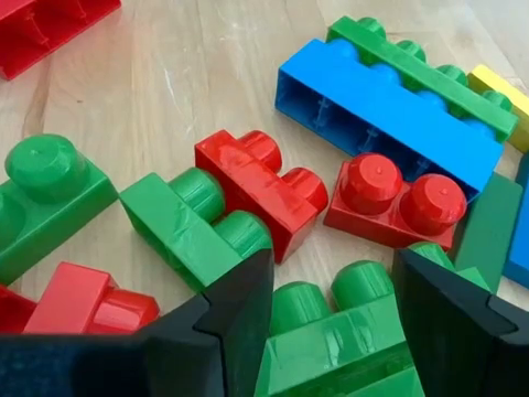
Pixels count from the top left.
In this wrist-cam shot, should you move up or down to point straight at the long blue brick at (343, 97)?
Up
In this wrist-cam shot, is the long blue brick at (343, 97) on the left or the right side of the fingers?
Right
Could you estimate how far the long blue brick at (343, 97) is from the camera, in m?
Approximately 0.195m
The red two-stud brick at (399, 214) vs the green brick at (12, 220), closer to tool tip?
The red two-stud brick
